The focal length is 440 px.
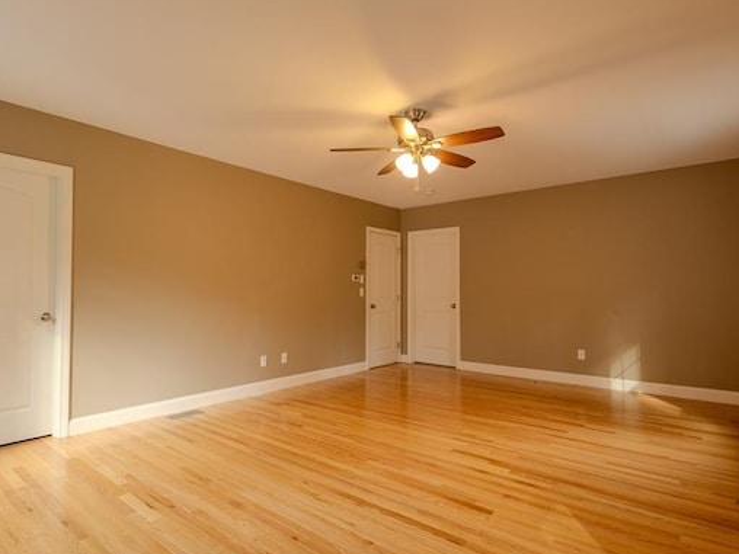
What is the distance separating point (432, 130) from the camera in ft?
12.0

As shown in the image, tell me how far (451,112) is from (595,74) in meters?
0.93

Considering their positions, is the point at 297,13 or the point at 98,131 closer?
the point at 297,13

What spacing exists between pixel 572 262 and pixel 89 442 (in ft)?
17.6

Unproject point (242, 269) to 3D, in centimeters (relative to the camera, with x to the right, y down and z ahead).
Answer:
(-138, -8, 467)

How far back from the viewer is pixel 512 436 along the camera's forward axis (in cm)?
349

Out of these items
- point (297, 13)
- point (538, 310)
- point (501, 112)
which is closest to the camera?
point (297, 13)

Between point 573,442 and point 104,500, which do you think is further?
point 573,442

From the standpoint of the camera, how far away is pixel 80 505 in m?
2.25

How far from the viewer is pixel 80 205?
3397 mm

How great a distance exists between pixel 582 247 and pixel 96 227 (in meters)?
5.21

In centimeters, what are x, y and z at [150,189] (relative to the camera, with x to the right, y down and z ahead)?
(-198, -79, 386)

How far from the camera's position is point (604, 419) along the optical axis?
13.1 ft

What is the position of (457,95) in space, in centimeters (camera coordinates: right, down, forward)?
(59, -123, 302)

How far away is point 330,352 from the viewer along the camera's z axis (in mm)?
5756

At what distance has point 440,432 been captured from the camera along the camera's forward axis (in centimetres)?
357

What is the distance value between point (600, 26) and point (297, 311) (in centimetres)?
401

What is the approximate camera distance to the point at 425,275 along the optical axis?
22.3 ft

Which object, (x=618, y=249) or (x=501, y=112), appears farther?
(x=618, y=249)

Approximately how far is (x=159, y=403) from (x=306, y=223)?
8.65 ft

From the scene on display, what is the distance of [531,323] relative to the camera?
580 cm

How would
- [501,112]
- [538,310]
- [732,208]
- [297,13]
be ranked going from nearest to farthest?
1. [297,13]
2. [501,112]
3. [732,208]
4. [538,310]

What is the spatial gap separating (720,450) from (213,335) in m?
4.29
